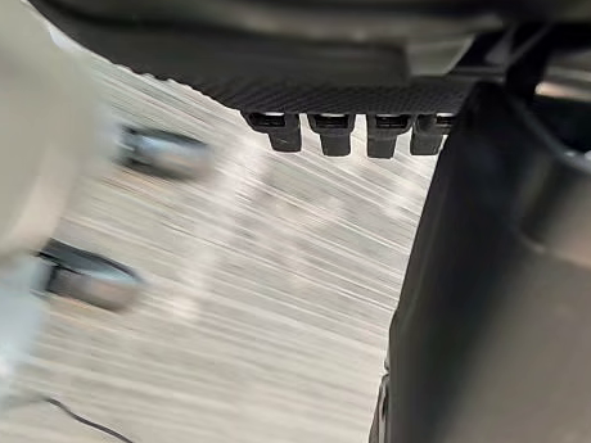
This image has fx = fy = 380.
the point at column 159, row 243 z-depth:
62.5 centimetres
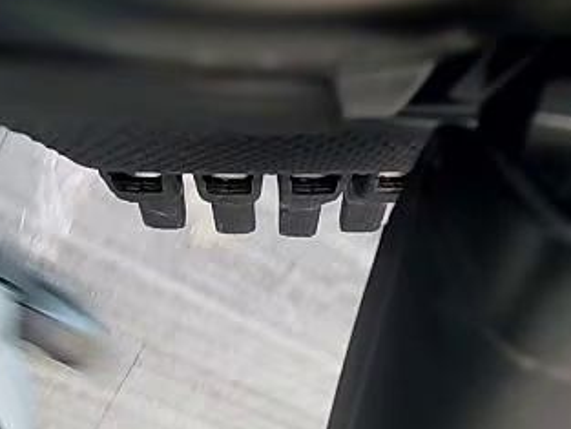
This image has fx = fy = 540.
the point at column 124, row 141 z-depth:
6.8 centimetres
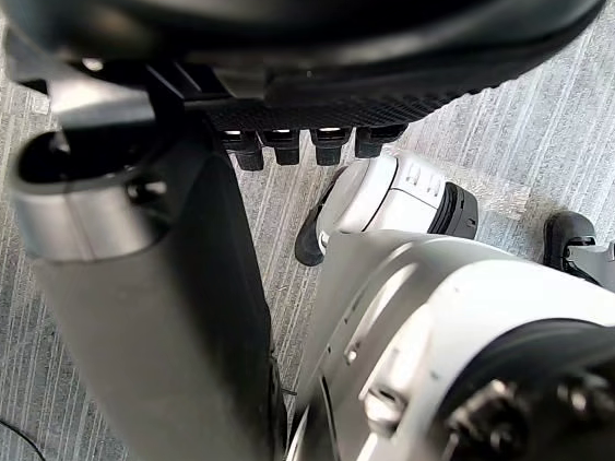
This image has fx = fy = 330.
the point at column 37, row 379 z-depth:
70.3 centimetres
